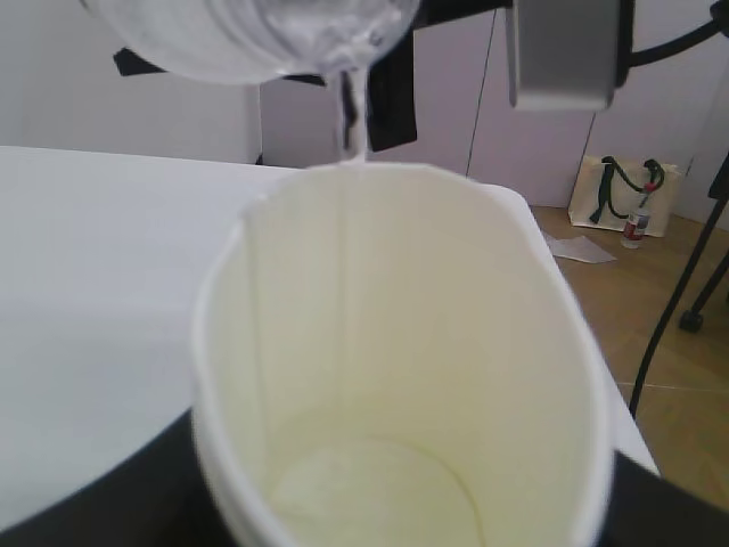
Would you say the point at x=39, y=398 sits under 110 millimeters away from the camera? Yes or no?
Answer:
No.
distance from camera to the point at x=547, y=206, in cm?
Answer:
Approx. 212.0 centimeters.
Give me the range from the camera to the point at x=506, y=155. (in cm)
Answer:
Approx. 200.1 centimeters.
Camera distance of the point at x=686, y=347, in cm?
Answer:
Approx. 142.3 centimeters.
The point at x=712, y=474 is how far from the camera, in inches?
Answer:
Approx. 42.4 inches.
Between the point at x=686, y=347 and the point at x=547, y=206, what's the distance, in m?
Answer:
Approx. 0.819 meters.
